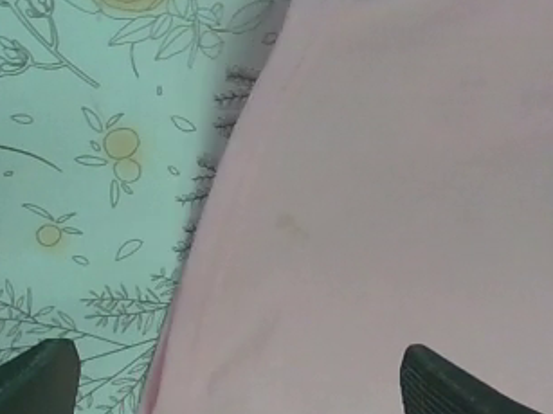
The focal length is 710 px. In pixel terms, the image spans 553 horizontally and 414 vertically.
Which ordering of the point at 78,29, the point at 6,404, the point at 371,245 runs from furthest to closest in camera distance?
the point at 371,245 > the point at 78,29 > the point at 6,404

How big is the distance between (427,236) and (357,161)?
0.155 ft

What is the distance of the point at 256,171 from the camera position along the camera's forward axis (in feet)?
0.909

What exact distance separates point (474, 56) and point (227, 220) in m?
0.127

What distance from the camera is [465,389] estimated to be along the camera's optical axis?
0.114 m

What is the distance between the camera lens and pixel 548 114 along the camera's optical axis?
12.75 inches

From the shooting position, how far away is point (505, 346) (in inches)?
12.87

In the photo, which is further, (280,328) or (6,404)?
(280,328)

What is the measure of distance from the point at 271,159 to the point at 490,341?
13.6cm

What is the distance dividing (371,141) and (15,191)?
5.54 inches

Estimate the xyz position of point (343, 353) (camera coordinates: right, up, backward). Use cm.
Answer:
(2.8, -6.2, -29.7)

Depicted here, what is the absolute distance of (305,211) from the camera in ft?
0.938

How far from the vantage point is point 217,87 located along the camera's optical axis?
0.883ft

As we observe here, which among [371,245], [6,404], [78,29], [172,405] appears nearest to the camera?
[6,404]

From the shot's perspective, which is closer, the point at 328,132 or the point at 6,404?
the point at 6,404

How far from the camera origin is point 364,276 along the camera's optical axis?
29.8 centimetres

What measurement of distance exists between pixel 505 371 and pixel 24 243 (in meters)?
0.222

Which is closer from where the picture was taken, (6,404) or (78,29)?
(6,404)

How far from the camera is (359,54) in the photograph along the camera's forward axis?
28.9 centimetres

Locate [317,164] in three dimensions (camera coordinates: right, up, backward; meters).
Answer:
(0.016, 0.016, -0.286)

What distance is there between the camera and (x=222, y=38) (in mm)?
268

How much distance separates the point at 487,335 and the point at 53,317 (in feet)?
0.630

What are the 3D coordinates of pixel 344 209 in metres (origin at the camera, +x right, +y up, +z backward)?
(0.028, -0.002, -0.292)
